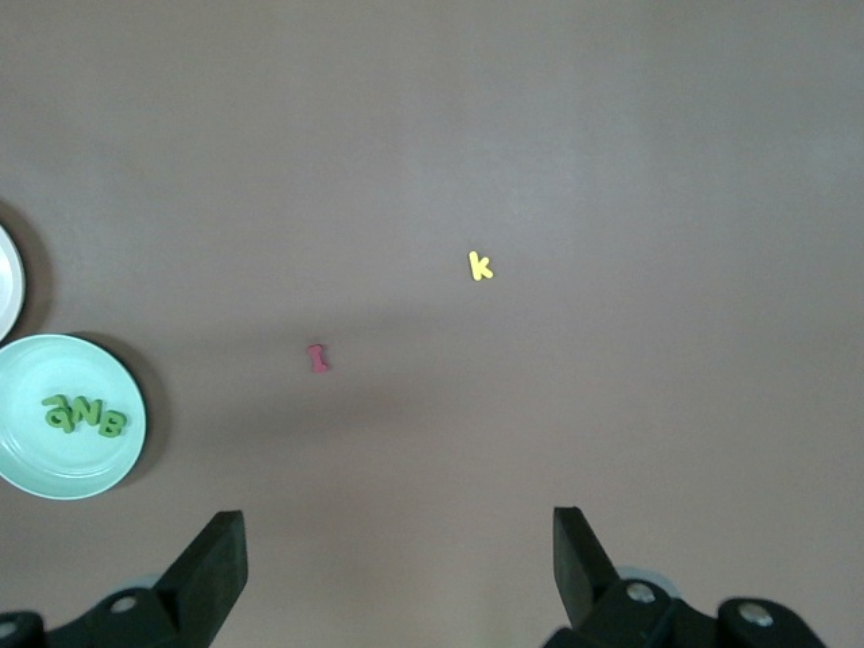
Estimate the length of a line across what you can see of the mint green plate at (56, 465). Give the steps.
Actual size ≈ 19.5 cm
Edges: (72, 336), (72, 498)
Size in the image = 498 - 336 = 162 px
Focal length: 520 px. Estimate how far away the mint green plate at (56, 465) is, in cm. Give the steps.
Depth = focal length × actual size / size in the image = 520 × 19.5 / 162 = 62.6 cm
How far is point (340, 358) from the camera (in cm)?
62.1
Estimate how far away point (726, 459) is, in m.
0.648
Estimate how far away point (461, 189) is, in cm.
59.5
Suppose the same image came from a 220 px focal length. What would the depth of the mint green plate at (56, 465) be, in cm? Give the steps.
Depth = focal length × actual size / size in the image = 220 × 19.5 / 162 = 26.5 cm
